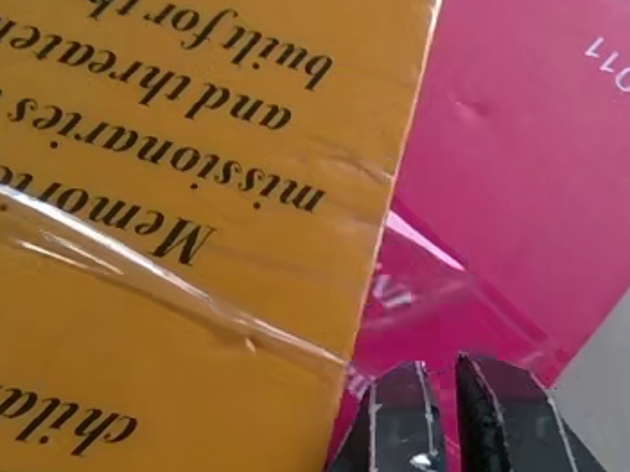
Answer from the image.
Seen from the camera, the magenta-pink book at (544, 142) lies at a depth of 12.4 centimetres.
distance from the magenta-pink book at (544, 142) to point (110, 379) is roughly 8.3 centimetres
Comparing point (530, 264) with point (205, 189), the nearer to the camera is point (205, 189).
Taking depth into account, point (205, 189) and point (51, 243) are 1.9 centimetres apart.
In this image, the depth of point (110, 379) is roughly 8.2 centimetres.
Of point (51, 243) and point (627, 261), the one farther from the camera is point (627, 261).
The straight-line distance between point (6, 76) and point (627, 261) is 10.0 centimetres.
